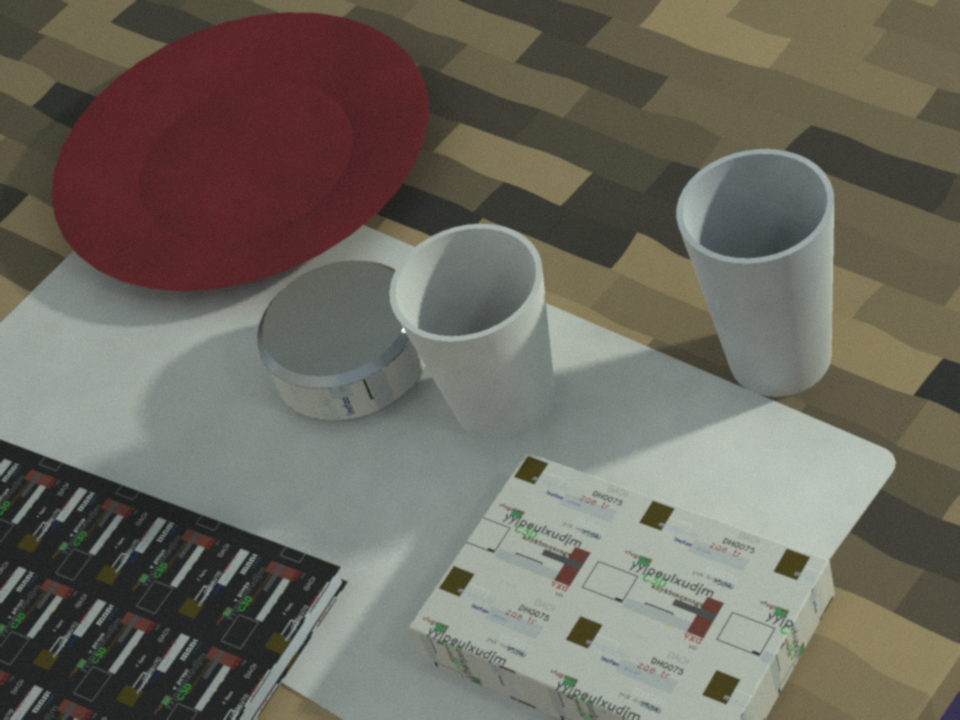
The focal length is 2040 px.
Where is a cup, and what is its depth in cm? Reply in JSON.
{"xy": [772, 291], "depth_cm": 91.5}
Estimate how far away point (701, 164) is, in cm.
109.6
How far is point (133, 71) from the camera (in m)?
1.226
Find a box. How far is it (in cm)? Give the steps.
Pixel: (620, 604)
Endpoints: (457, 555), (790, 673)
Apparent size = √((790 − 457)² + (673 − 555)²) = 353 px
True size ≈ 15.9 cm
Distance from the camera = focal length × true size ÷ apparent size = 2040 × 15.9 ÷ 353 = 91.9 cm
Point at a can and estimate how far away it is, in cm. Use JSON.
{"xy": [338, 343], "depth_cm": 102.0}
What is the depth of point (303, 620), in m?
0.942
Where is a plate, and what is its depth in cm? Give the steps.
Pixel: (240, 151)
Endpoints: (54, 213), (426, 89)
Apparent size = √((426 − 54)² + (213 − 89)²) = 392 px
True size ≈ 22.2 cm
Distance from the camera = focal length × true size ÷ apparent size = 2040 × 22.2 ÷ 392 = 115.5 cm
